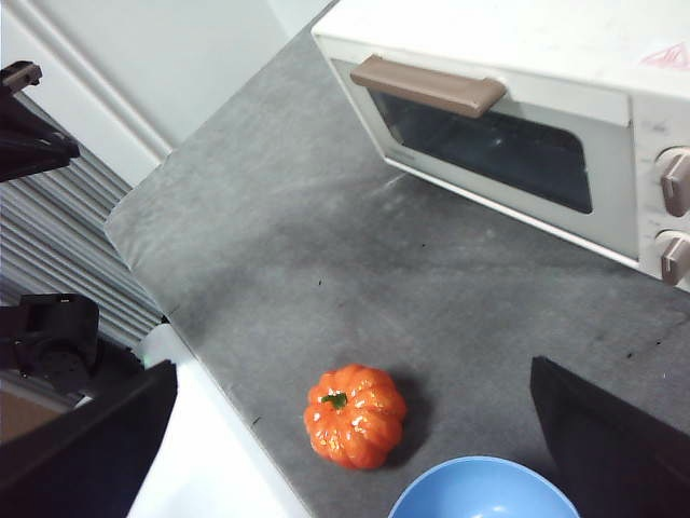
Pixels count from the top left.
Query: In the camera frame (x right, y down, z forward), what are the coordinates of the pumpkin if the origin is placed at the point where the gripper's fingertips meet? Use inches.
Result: [0.0, 3.6, 10.0]
